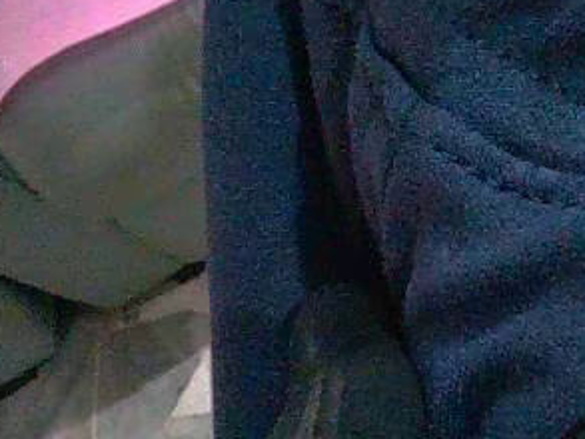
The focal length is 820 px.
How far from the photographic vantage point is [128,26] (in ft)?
2.752

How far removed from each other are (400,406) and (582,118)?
0.031 meters

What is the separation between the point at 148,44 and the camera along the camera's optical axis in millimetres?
848

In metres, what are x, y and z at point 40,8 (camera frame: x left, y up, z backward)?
(0.270, 0.227, -0.926)

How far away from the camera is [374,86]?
8.7 centimetres

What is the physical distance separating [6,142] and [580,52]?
0.890m

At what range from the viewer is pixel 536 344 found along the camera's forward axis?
0.064 m

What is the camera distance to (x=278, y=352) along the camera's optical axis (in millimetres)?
112

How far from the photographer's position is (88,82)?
86.4 cm

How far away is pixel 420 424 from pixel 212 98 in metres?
0.074

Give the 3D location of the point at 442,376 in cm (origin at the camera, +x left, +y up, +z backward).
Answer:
(-1.3, -1.3, -6.7)

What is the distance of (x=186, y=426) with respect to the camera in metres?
1.075

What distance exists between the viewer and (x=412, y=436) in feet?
0.205

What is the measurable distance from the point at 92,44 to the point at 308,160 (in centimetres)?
77.7

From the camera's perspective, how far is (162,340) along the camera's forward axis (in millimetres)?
1182

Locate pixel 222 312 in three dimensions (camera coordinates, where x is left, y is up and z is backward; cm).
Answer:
(1.0, -1.4, -11.9)
